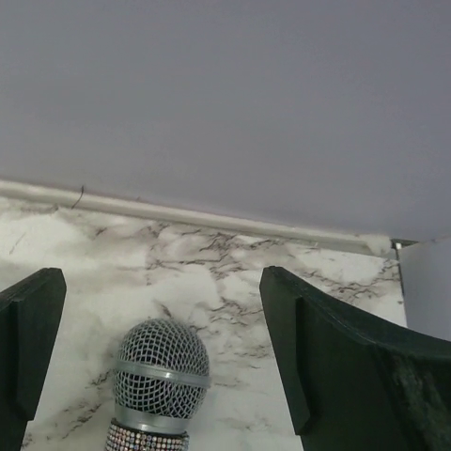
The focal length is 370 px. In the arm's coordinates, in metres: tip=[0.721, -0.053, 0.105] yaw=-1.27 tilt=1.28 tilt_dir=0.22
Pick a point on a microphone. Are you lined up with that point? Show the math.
Microphone: pixel (163, 366)
Spot straight below the gripper: (132, 310)
Offset right in the image ≈ 0.008 m
Offset up in the image ≈ -0.034 m
Image right, in the arm's axes = (cos(yaw), sin(yaw)) = (cos(-1.27), sin(-1.27)) = (0.296, -0.955)
Image up, in the arm's axes = (-sin(yaw), cos(yaw)) = (0.955, 0.296)
Move = offset right × image right + offset up × image up = 0.008 × (0.296, -0.955) + (-0.034) × (0.955, 0.296) = (-0.030, -0.018) m
Goal = tip + move = (0.721, -0.053) + (-0.030, -0.018) = (0.691, -0.071) m
Distance to move = √((-0.030)² + (-0.018)²) = 0.035 m
Lined up (within 0.02 m)? 0.035 ≥ 0.02, so no
